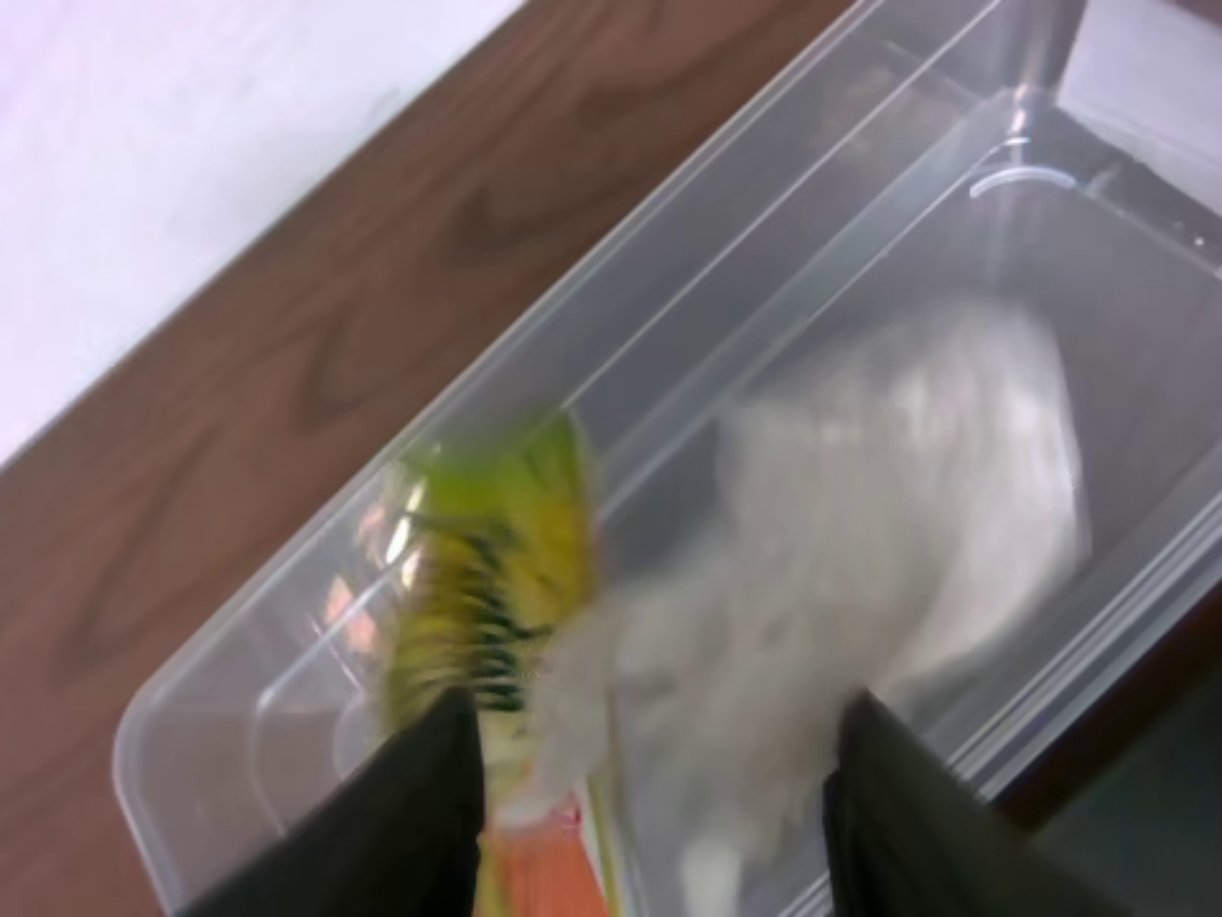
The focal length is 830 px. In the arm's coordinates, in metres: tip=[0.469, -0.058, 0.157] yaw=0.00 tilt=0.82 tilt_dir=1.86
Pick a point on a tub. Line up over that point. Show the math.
Tub: at (1202, 383)
Spot straight below the gripper: (782, 760)
Gap right in the picture ≈ 0.120 m
Gap up in the picture ≈ 0.100 m
Picture right, in the arm's axes = (cos(yaw), sin(yaw)) = (cos(0.00), sin(0.00)) = (1.000, 0.000)
Picture up, in the arm's axes = (-sin(yaw), cos(yaw)) = (0.000, 1.000)
Move = gap right * picture right + gap up * picture up = 0.120 * (1.000, 0.000) + 0.100 * (0.000, 1.000) = (0.120, 0.100) m
Target = tip + move = (0.469, -0.058) + (0.120, 0.100) = (0.589, 0.042) m
Distance to move = sqrt(0.120^2 + 0.100^2) = 0.156 m
Already lined up (within 0.02 m)? 0.156 >= 0.02, so no
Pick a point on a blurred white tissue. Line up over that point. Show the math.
Blurred white tissue: at (899, 485)
Spot straight below the gripper: (782, 760)
Gap right in the picture ≈ 0.035 m
Gap up in the picture ≈ 0.066 m
Picture right, in the arm's axes = (cos(yaw), sin(yaw)) = (cos(0.00), sin(0.00)) = (1.000, 0.000)
Picture up, in the arm's axes = (-sin(yaw), cos(yaw)) = (0.000, 1.000)
Move = gap right * picture right + gap up * picture up = 0.035 * (1.000, 0.000) + 0.066 * (0.000, 1.000) = (0.035, 0.066) m
Target = tip + move = (0.469, -0.058) + (0.035, 0.066) = (0.504, 0.008) m
Distance to move = sqrt(0.035^2 + 0.066^2) = 0.075 m
Already lined up (within 0.02 m)? 0.075 >= 0.02, so no
